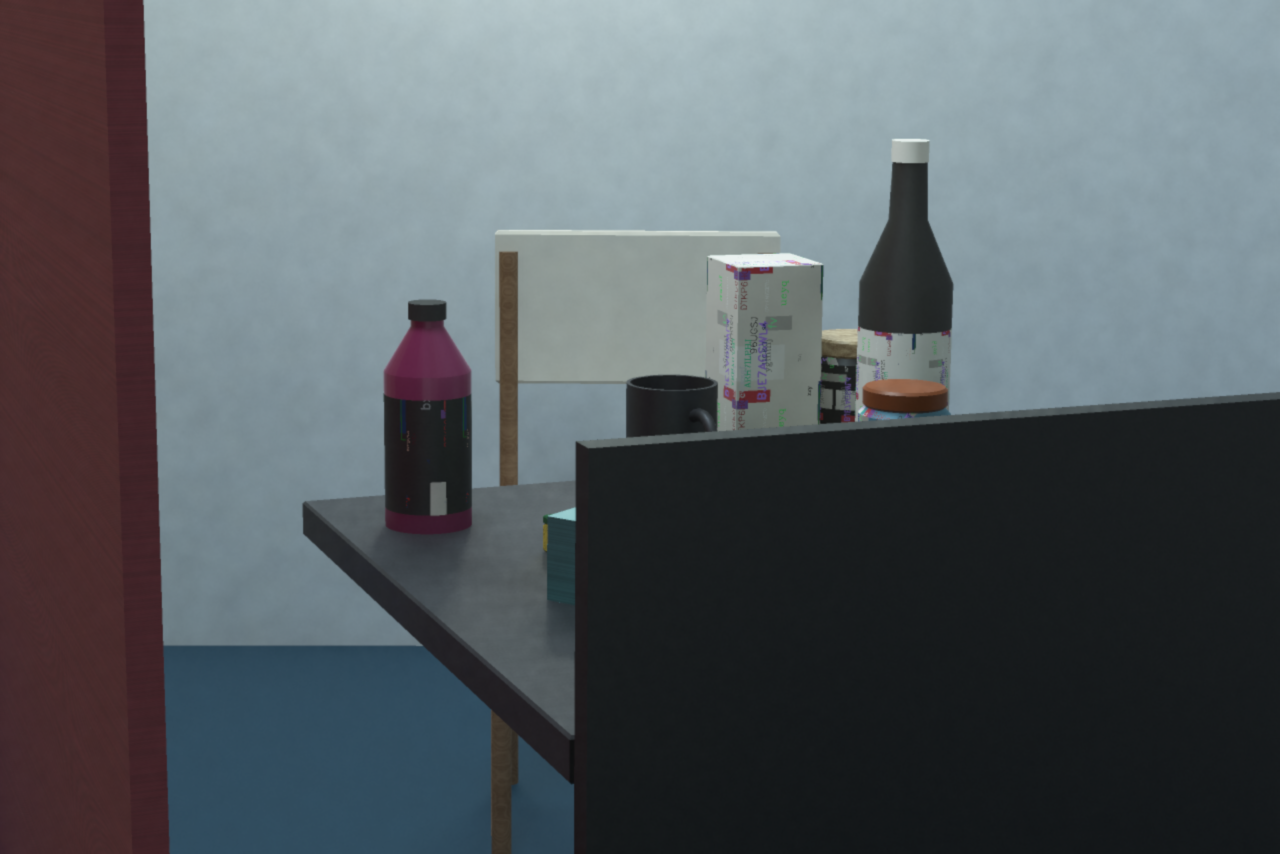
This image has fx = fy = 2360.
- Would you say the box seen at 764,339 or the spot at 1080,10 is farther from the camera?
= spot at 1080,10
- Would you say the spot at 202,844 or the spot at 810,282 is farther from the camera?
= spot at 202,844
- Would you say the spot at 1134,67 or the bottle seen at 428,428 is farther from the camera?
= spot at 1134,67
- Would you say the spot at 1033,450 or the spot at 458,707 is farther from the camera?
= spot at 458,707
